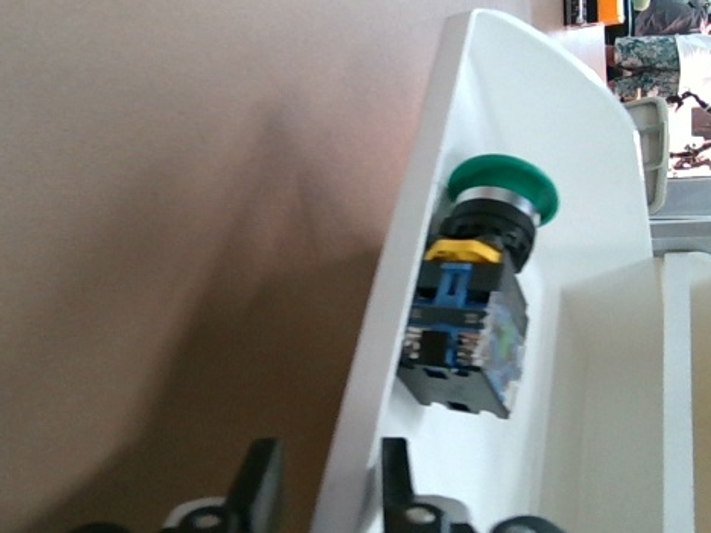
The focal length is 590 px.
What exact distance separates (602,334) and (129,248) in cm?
27.0

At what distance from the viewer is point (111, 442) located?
17.8 cm

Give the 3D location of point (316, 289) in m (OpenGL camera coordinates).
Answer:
(-0.018, -0.010, -0.275)

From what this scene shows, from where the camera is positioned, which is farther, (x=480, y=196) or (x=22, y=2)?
(x=480, y=196)

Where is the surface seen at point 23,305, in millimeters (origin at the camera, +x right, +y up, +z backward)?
(-85, -10, -153)

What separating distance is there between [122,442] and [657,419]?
0.250 m

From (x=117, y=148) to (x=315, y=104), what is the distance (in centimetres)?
11.5

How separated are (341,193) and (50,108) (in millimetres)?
155

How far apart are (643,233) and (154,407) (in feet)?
0.828

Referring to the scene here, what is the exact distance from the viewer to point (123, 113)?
0.586 ft

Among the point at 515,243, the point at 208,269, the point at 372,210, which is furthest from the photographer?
the point at 372,210

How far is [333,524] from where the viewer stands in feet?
0.456

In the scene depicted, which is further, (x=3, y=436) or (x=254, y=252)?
(x=254, y=252)

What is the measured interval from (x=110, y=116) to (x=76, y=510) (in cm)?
11.4

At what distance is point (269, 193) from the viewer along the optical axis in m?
0.242

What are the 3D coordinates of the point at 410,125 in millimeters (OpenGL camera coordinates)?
(35, 89, -366)

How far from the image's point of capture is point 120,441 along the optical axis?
0.181m

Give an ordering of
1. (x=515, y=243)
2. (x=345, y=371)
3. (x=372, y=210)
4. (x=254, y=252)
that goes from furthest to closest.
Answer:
(x=372, y=210) > (x=345, y=371) > (x=254, y=252) > (x=515, y=243)

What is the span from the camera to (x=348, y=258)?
0.301 meters

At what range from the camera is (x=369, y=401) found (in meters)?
0.149

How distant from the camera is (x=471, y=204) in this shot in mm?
201

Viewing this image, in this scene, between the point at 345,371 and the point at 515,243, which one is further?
the point at 345,371

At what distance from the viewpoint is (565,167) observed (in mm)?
280
